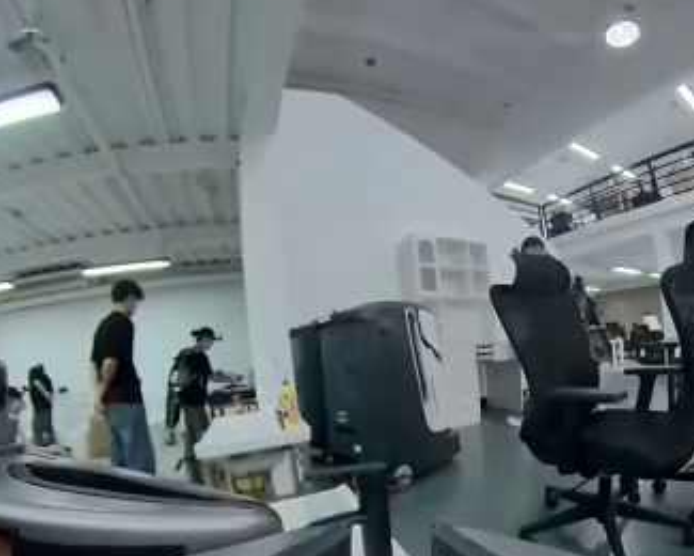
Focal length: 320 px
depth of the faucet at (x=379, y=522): 30.8 centimeters
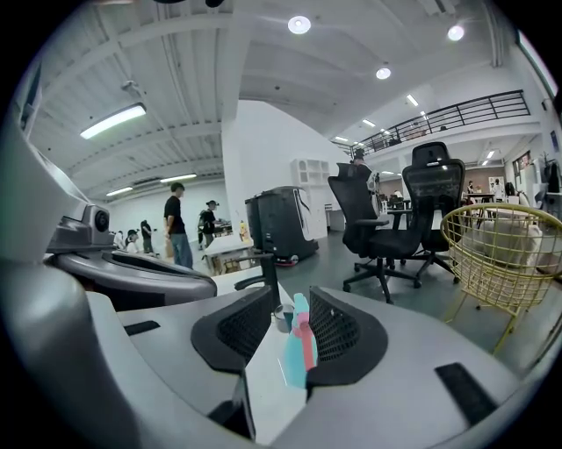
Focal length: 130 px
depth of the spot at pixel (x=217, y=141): 254.9 centimeters
